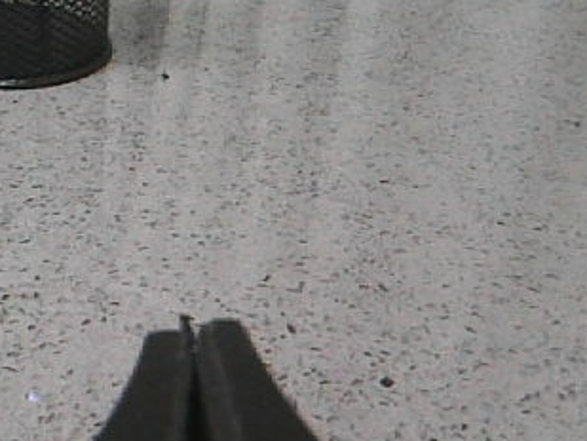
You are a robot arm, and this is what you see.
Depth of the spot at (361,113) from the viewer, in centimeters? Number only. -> 34.9
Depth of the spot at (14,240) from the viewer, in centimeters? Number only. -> 25.3
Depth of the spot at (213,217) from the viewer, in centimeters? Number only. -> 27.6
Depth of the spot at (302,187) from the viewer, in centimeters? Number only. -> 29.7
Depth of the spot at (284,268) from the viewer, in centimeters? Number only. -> 25.9
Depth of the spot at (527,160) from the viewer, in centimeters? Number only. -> 33.2
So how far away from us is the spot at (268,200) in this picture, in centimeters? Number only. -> 28.8
